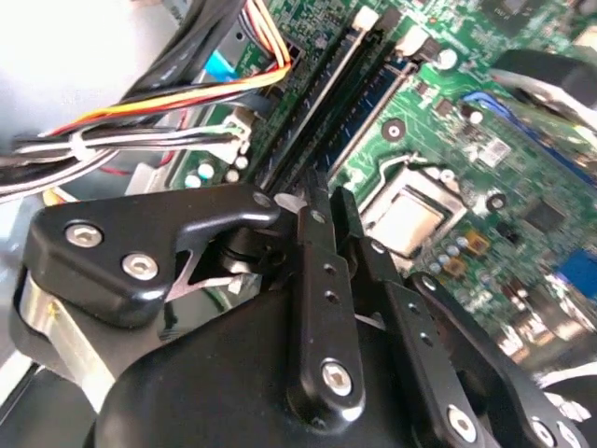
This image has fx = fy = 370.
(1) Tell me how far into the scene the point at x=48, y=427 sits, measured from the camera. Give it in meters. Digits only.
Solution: 0.205
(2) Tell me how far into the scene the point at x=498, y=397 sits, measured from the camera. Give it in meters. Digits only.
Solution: 0.089
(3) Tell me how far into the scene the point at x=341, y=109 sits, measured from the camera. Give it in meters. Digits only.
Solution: 0.171
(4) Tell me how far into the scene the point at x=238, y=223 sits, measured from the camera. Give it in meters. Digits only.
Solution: 0.105
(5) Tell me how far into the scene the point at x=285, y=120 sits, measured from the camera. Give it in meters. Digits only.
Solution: 0.176
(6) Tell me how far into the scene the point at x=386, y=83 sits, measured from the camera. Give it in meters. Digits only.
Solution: 0.150
